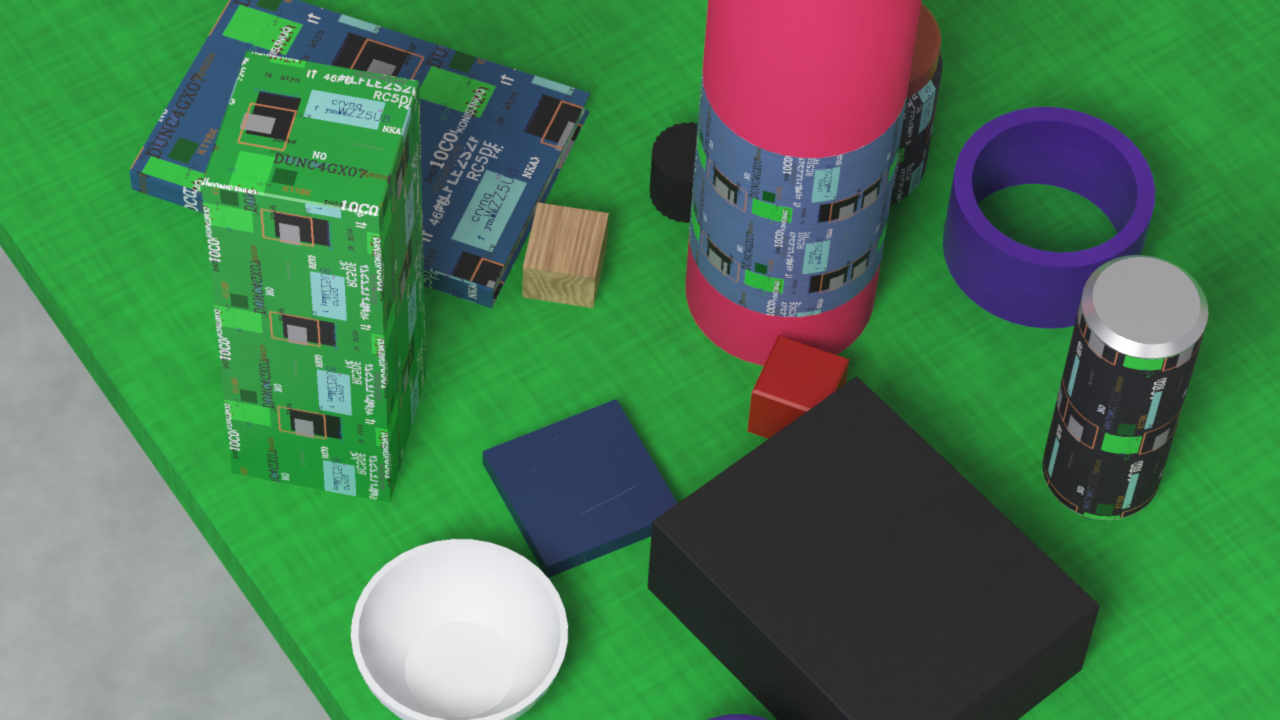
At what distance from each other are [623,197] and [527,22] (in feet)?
0.380

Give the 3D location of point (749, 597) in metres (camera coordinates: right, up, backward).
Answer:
(0.046, -0.099, -1.468)

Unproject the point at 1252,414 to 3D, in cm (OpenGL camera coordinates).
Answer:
(27.8, -2.5, -159.8)

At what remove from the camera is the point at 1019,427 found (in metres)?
1.589

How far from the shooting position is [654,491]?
1551 mm

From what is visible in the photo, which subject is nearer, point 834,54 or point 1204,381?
point 834,54

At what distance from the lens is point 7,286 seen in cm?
250.0

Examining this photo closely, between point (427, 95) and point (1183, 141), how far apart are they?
362 millimetres

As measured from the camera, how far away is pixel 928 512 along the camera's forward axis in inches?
58.88

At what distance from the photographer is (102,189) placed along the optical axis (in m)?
1.647

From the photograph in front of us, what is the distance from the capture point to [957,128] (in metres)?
1.687

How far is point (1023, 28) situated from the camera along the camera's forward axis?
1.724 meters

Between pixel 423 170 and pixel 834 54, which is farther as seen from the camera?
pixel 423 170

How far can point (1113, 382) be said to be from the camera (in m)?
1.474

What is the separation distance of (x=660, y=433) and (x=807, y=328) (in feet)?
0.266

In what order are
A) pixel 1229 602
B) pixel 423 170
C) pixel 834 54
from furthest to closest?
pixel 423 170 → pixel 1229 602 → pixel 834 54

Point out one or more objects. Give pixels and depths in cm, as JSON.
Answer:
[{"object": "can", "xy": [1123, 386], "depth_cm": 147.4}, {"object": "bowl", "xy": [459, 632], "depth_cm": 151.3}]

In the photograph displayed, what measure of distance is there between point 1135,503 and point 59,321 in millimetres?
499
